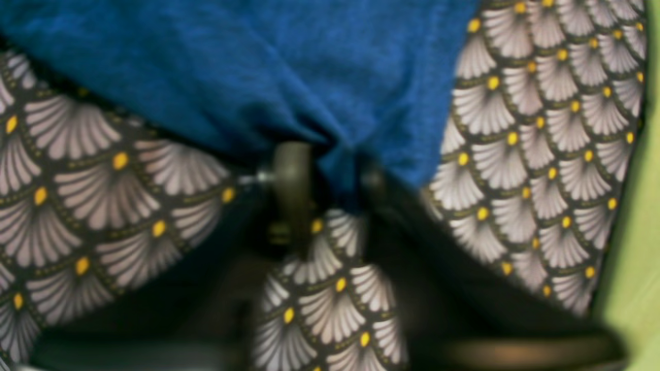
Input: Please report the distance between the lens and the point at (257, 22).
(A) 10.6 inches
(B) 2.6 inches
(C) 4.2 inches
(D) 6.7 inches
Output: (C)
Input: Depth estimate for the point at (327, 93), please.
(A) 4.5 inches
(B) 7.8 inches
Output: (A)
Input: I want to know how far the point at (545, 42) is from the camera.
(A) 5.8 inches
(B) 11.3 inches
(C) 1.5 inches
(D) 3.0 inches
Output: (A)
